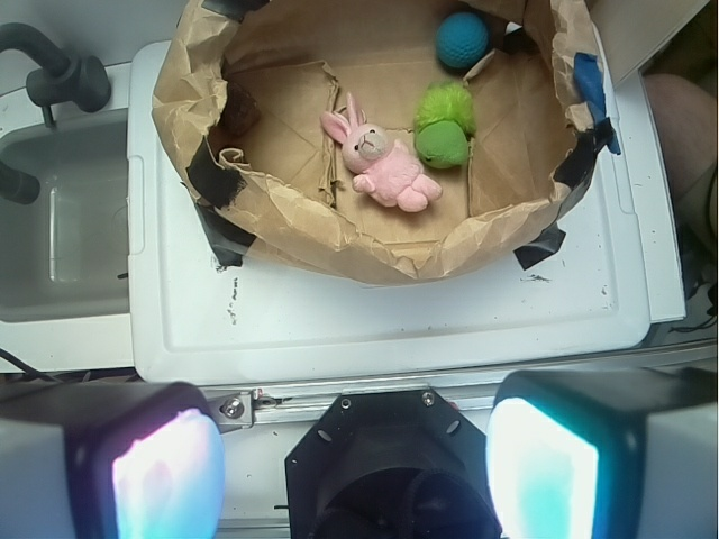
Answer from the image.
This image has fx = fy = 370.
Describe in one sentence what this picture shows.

A view from above a paper bag taped open on a white surface beside a sink, with a few soft toys and a ball inside it and two glowing gripper fingers in the foreground.

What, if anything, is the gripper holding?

The gripper isn't holding anything.

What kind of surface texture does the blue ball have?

It is covered in small dimples.

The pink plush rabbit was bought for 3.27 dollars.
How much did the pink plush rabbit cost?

3.27 dollars

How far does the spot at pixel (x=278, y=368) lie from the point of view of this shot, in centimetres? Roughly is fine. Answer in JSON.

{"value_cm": 29}

